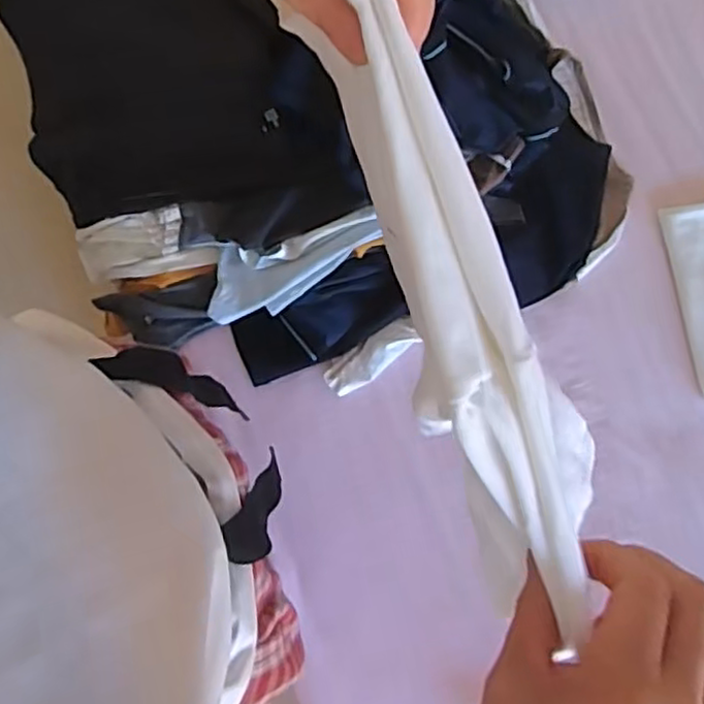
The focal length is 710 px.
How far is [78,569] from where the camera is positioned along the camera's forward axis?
0.933ft

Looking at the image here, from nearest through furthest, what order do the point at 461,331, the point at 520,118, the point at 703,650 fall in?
the point at 461,331 < the point at 703,650 < the point at 520,118

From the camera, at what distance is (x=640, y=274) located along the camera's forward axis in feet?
2.896

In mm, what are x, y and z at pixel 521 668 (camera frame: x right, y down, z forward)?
(65, 120, 276)

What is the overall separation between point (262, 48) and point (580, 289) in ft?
1.659

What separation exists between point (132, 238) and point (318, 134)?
0.267m

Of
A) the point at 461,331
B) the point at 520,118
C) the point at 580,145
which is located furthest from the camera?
the point at 580,145

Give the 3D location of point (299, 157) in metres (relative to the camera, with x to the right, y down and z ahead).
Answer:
(-0.064, -0.241, 0.863)

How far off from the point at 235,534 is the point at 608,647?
208 mm

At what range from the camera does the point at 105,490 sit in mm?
313

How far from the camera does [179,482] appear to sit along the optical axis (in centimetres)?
34.6

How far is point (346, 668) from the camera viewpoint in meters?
0.848

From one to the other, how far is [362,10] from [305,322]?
0.686m

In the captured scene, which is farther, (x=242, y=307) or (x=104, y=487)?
(x=242, y=307)

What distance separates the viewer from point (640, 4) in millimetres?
1001

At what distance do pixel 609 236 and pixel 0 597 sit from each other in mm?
831

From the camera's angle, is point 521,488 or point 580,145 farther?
point 580,145

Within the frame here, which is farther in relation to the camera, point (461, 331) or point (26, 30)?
point (26, 30)

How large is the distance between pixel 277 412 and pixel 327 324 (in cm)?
12.7

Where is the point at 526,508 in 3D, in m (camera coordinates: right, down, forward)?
(0.059, 0.052, 0.241)

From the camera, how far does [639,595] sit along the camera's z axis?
0.855 ft

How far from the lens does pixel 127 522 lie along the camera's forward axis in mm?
314

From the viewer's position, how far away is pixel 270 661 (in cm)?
45.6
